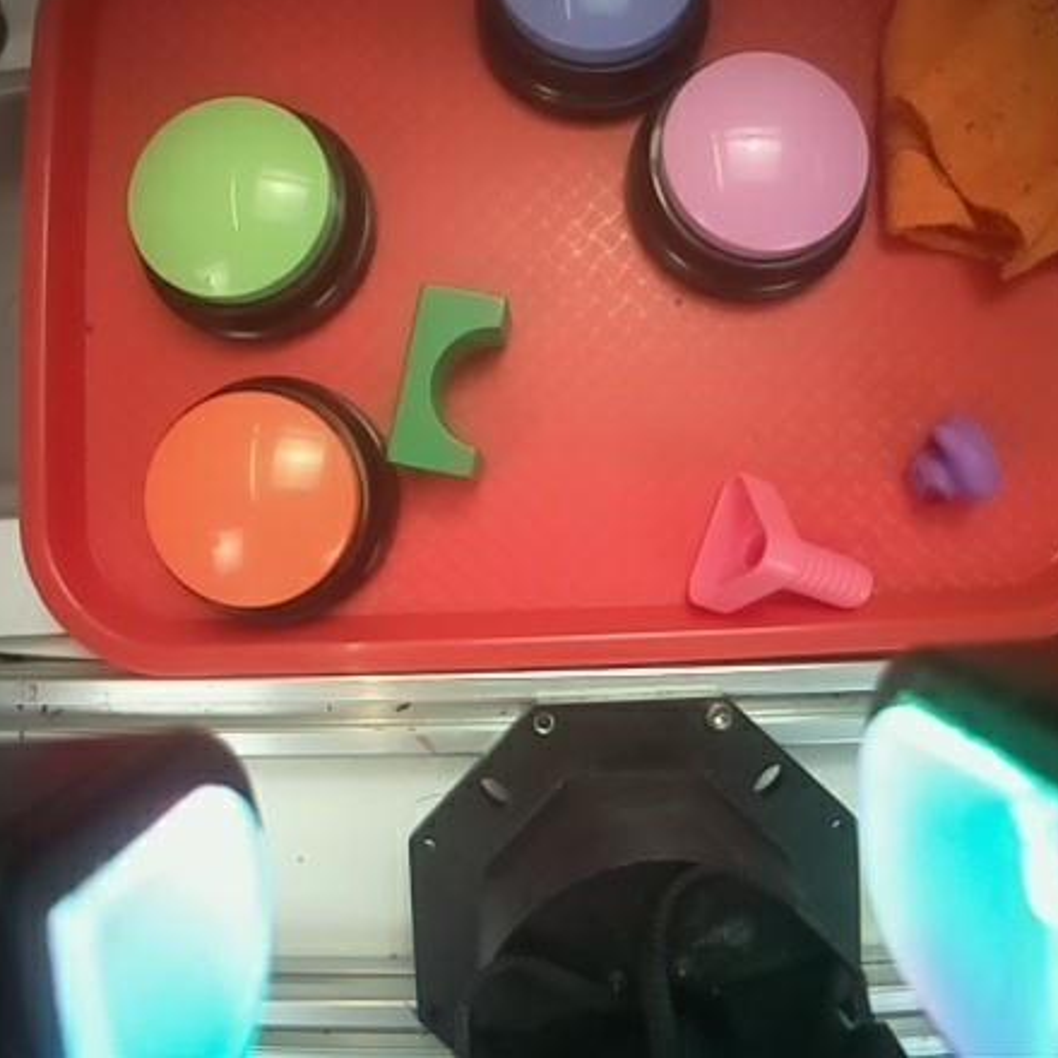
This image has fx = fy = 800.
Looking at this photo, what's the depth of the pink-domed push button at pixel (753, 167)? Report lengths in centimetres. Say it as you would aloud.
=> twenty-six centimetres
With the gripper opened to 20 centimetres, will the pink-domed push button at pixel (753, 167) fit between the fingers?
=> yes
